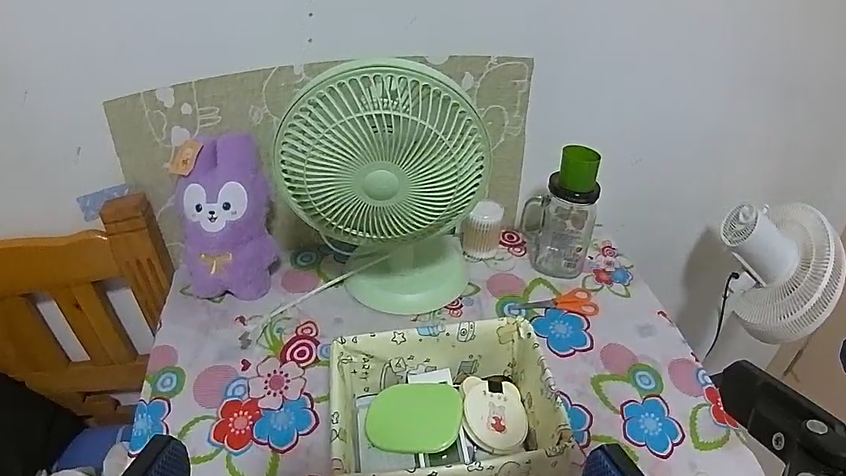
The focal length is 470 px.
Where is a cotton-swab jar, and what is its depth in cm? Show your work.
Pixel: (486, 229)
Opposite edges: (475, 258), (489, 200)
Apparent size = √((489 − 475)² + (258 − 200)²) = 60 px
Real size ≈ 8.9 cm
Distance = focal length × real size ÷ apparent size = 470 × 8.9 ÷ 60 = 69.7 cm
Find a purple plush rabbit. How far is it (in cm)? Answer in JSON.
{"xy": [225, 229], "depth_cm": 57.9}
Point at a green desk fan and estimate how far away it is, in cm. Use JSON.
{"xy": [386, 175], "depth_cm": 42.9}
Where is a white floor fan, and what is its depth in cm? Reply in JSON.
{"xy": [779, 268], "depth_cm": 63.8}
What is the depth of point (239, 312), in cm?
62.5
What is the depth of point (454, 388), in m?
0.434
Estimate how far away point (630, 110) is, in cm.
63.3
